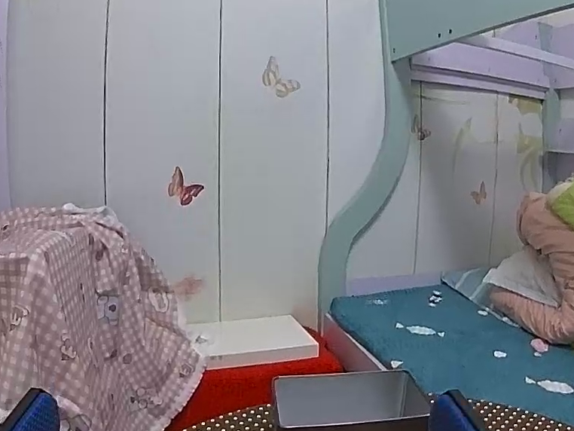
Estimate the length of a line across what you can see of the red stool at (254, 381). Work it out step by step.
Real span ≈ 49.3 cm
Endpoints: (187, 403), (335, 356)
Span in the image = √((335 - 187)² + (403 - 356)²) = 155 px
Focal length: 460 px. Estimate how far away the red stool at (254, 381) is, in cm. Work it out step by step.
Depth = focal length × real span / span in the image = 460 × 49.3 / 155 = 146.3 cm
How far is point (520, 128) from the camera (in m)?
1.75
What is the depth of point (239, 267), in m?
1.67
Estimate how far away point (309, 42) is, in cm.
152.8
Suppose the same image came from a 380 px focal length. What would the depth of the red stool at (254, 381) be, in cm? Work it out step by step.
Depth = focal length × real span / span in the image = 380 × 49.3 / 155 = 120.9 cm
